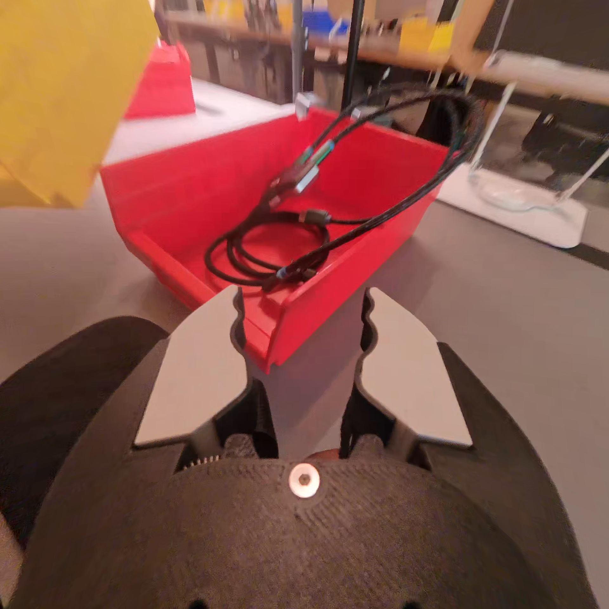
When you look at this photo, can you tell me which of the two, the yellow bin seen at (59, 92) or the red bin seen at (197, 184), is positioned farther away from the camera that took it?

The red bin, it's more distant.

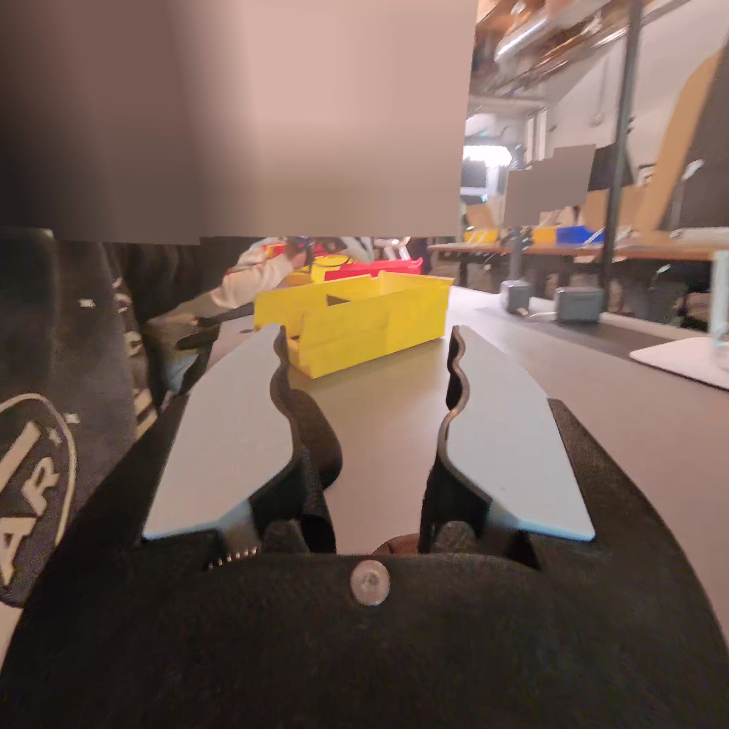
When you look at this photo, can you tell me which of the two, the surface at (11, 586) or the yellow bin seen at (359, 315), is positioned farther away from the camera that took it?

The yellow bin seen at (359, 315), it's more distant.

